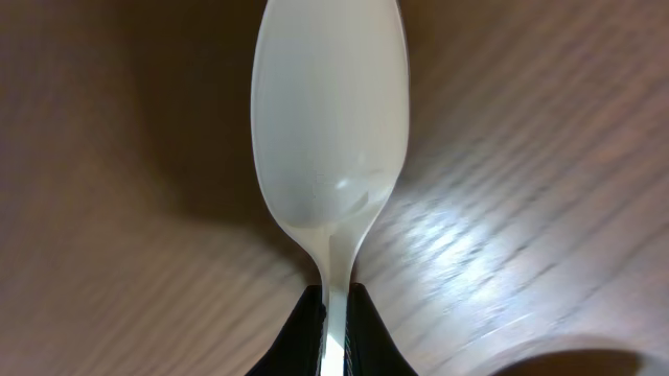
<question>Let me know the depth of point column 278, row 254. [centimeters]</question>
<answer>about 9.6 cm</answer>
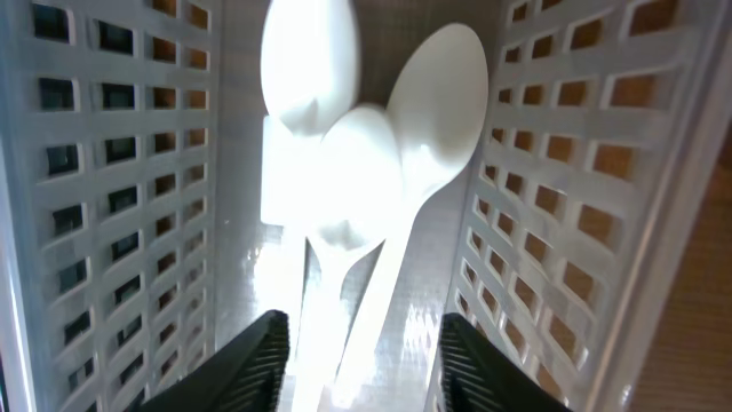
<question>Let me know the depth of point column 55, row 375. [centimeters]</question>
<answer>about 8.4 cm</answer>
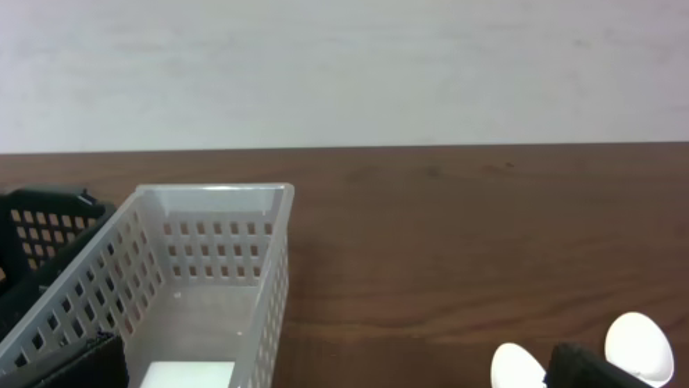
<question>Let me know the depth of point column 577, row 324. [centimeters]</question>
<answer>about 32.6 cm</answer>
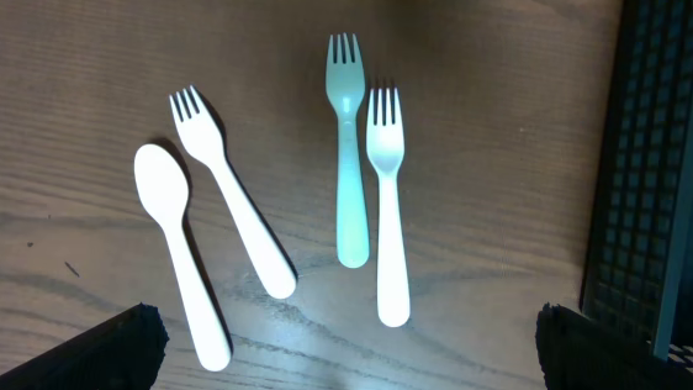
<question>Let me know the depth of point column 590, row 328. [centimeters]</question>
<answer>about 7.8 cm</answer>
